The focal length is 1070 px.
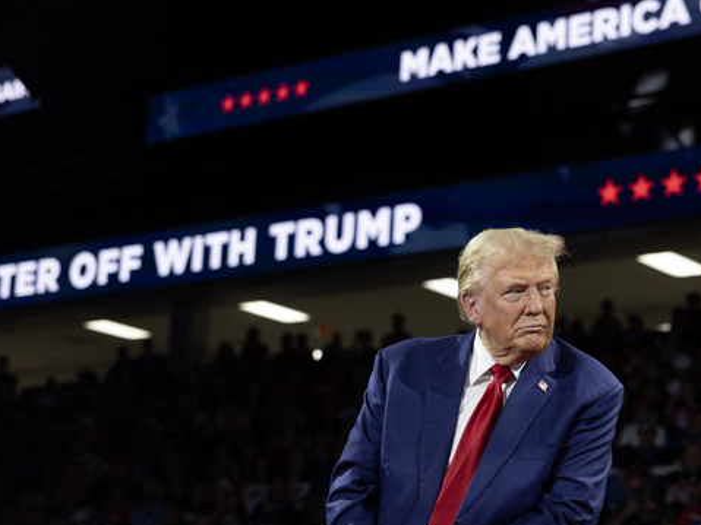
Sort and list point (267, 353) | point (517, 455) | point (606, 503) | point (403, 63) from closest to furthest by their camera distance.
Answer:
point (517, 455) < point (606, 503) < point (403, 63) < point (267, 353)

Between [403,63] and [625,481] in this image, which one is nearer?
[625,481]

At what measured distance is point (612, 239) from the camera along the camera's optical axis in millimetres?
7574

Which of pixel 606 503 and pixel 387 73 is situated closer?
pixel 606 503

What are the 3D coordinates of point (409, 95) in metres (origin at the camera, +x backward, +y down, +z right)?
(-8.77, -1.37, 0.48)

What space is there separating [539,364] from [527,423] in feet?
0.43

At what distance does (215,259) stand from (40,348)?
7604 mm

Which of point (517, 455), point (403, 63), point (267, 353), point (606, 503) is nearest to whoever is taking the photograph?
point (517, 455)

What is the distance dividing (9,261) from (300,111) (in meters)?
3.44

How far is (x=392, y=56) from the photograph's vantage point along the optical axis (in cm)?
886

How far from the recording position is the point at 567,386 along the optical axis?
2032 millimetres

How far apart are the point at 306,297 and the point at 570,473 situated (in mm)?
9865

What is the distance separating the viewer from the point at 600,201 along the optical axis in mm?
7687

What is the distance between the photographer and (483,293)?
2015mm

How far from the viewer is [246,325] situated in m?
13.9

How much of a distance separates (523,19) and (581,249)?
1.87 m

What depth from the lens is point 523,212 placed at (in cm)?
804

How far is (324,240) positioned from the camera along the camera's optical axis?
8811mm

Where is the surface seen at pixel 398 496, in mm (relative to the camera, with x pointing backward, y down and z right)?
(-2004, 440, 91)

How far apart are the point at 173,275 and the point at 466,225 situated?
112 inches

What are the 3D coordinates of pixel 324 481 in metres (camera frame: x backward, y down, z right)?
(-8.20, 1.69, -0.20)

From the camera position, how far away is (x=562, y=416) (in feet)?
6.54

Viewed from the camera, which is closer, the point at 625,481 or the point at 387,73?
the point at 625,481
